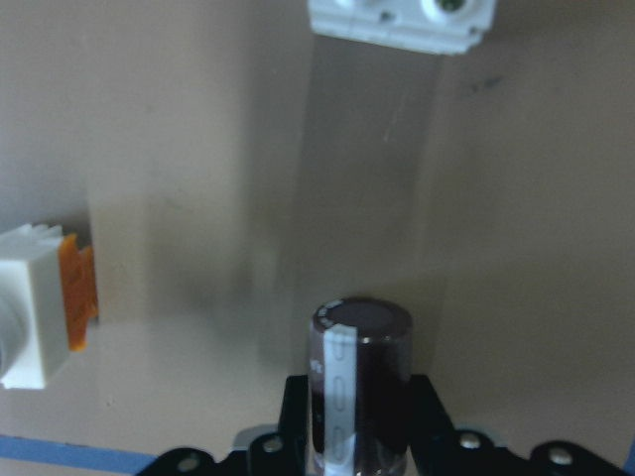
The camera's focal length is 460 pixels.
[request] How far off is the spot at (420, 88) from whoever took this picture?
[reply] 134 mm
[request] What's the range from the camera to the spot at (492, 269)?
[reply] 148 mm
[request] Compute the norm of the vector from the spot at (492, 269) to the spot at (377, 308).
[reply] 39 mm
